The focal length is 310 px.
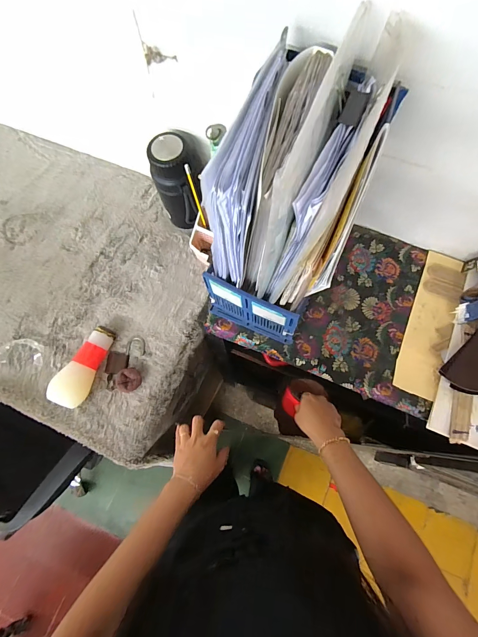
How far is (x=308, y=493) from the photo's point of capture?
1.164 m

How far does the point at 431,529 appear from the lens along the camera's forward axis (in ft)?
3.742

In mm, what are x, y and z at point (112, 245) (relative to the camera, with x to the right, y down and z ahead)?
(-305, -175, 766)

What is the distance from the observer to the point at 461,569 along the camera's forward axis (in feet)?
3.618

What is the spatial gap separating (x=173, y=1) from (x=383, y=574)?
82.1 centimetres

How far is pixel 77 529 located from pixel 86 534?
4.1 centimetres

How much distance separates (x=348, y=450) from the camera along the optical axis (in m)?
0.457

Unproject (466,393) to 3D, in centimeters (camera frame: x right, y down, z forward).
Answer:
(39.6, 13.1, 52.5)

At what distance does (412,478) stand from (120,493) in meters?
1.209

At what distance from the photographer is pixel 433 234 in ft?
2.000

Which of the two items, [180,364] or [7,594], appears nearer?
[180,364]

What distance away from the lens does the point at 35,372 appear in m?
0.664

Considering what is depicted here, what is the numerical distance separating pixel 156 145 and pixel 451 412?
727 millimetres

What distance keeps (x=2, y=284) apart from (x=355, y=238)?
2.642 feet

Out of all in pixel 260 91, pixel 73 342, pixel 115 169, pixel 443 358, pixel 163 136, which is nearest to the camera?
pixel 260 91

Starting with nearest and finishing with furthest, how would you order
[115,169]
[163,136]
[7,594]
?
1. [163,136]
2. [115,169]
3. [7,594]

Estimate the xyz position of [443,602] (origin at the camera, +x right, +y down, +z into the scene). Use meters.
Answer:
(0.203, 0.281, 0.288)

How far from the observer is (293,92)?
36.1cm

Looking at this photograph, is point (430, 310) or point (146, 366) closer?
point (430, 310)

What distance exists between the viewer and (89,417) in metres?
0.631

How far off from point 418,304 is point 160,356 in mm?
537

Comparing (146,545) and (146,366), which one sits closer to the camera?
(146,545)

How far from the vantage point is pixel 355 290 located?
0.613 meters
